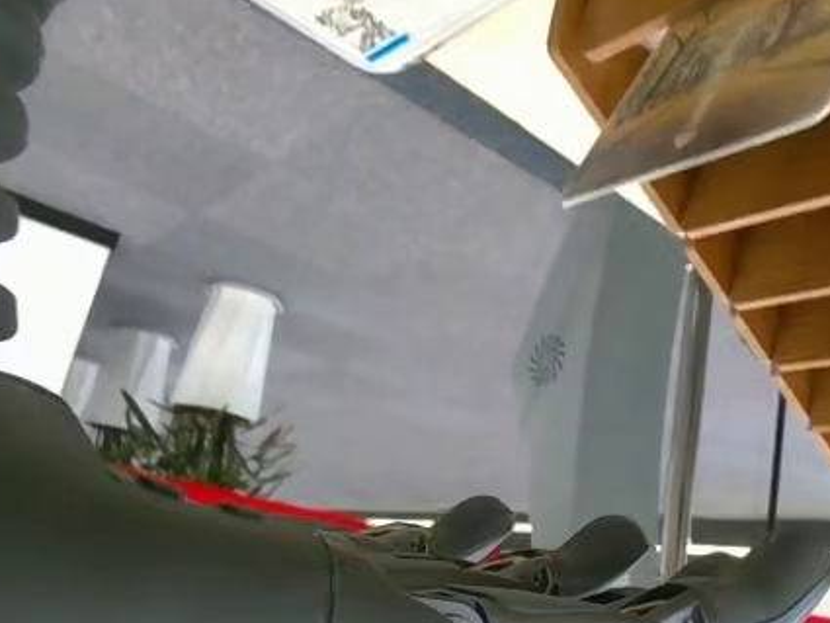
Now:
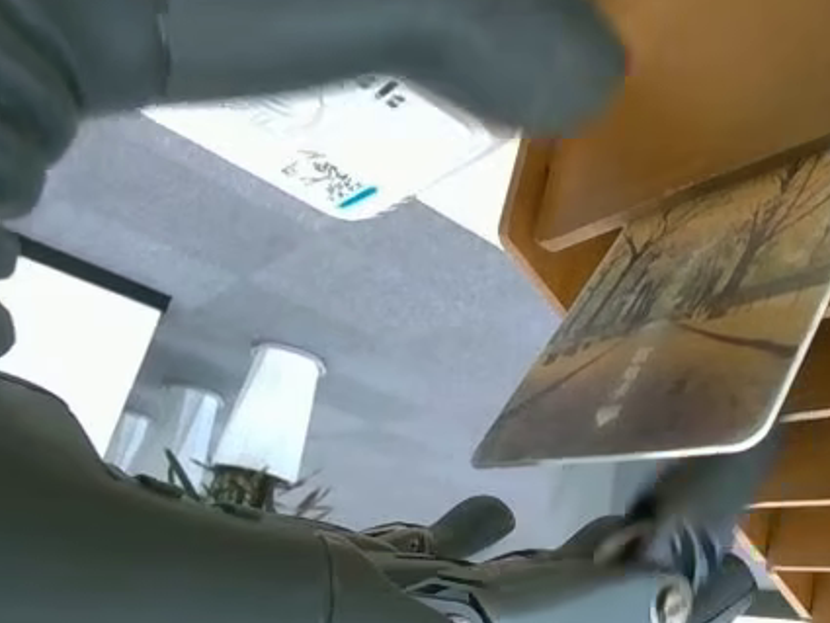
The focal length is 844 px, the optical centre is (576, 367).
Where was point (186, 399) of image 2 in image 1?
[139, 341]
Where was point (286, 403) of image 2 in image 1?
[243, 342]
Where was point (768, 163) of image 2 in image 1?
out of view
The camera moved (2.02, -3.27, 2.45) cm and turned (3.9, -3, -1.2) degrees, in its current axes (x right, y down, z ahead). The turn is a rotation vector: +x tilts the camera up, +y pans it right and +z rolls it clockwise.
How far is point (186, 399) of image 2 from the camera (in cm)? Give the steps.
In image 1: (139, 341)
Lens distortion: small
With the camera's turn undone = (139, 341) rotated by (-3.9, 3, 1.2) degrees = (194, 390)
Shift in y = 390 - 399 = -9 px, too small to triangulate
Estimated depth ≈ 355.4 cm
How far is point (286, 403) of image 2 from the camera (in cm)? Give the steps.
In image 1: (243, 342)
Lens distortion: small
With the camera's turn undone = (243, 342) rotated by (-3.9, 3, 1.2) degrees = (293, 393)
Shift in y = 393 - 403 = -10 px
Pixels from centre = 393 - 367 = 26 px
Depth = (focal length × move down - pixels from centre × move ahead) / shift = (844 × (-3.27) - 26 × 2.45) / (-10) = (-2759.88 - 63.7) / (-10) = -2823.58 / (-10) = 282.4 cm
